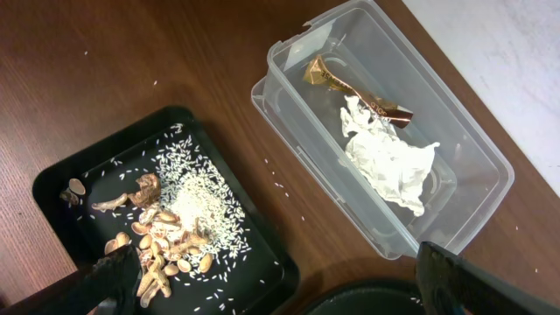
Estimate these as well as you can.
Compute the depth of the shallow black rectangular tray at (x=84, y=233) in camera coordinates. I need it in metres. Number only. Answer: 0.326
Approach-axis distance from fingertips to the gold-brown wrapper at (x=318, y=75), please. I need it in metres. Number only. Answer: 0.365
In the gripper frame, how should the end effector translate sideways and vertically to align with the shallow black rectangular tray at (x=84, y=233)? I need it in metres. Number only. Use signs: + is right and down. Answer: [-0.227, 0.149]
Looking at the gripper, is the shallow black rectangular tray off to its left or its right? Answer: left
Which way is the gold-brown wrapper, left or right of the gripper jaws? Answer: right
